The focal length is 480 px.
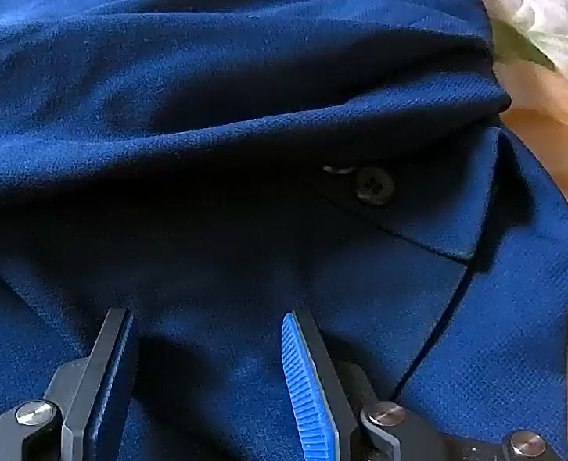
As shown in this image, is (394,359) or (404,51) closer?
(394,359)

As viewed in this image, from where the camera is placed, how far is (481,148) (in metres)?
0.135

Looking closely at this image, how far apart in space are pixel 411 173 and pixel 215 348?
7.4cm

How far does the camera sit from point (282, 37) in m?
0.143

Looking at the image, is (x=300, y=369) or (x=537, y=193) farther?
(x=537, y=193)

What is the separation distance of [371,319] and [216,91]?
75mm

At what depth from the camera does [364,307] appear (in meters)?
0.119

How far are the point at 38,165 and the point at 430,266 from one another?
10.5cm

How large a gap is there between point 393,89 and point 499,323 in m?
0.075

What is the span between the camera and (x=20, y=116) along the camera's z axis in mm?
126

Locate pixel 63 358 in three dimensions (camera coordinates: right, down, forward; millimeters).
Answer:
(-52, 32, 106)

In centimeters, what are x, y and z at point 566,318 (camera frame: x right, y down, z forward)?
(7.5, 2.4, 11.1)

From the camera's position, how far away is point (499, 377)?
104 mm

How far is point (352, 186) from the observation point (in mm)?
137

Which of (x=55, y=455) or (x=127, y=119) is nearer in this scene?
(x=55, y=455)

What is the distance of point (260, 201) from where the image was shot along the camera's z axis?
5.23 inches

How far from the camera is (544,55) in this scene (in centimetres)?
22.6

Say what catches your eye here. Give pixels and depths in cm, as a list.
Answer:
- dark button [370,185]: 13.7 cm
